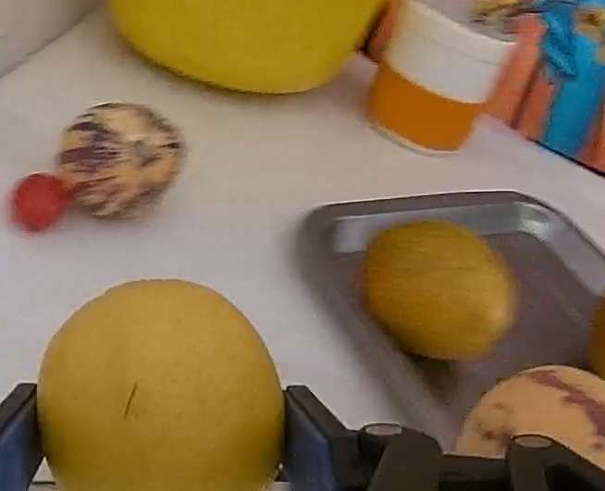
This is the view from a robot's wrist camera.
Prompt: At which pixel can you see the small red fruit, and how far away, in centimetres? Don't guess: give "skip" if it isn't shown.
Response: (37, 202), 25.7 cm

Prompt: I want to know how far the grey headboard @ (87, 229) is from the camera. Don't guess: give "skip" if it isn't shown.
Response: skip

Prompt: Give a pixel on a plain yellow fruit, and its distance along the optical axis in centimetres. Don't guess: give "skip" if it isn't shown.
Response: (160, 415), 11.6 cm

